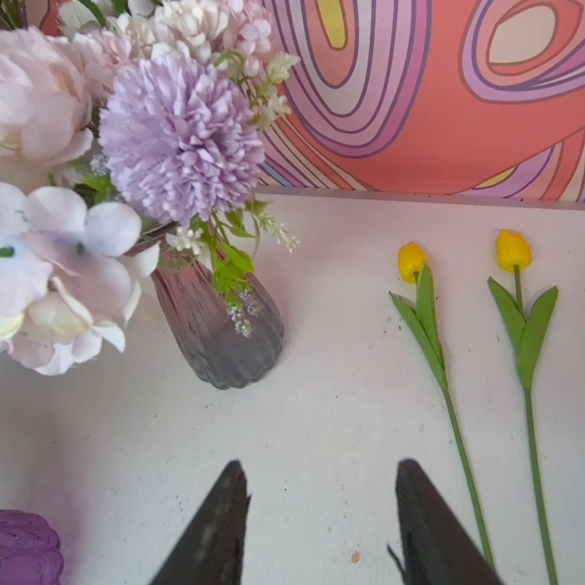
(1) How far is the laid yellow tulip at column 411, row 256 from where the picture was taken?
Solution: 442 mm
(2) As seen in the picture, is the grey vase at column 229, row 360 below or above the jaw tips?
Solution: above
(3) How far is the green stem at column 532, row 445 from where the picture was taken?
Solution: 325 mm
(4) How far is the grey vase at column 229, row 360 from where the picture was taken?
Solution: 357 mm
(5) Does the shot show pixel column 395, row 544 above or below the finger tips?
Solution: below
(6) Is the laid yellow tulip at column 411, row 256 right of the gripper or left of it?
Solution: right
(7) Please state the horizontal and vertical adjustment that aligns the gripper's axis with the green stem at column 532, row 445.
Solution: right 181 mm; down 187 mm
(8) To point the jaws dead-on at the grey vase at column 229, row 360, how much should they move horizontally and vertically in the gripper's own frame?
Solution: left 86 mm; down 147 mm
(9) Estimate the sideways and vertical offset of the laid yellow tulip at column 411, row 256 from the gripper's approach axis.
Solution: right 104 mm; down 102 mm
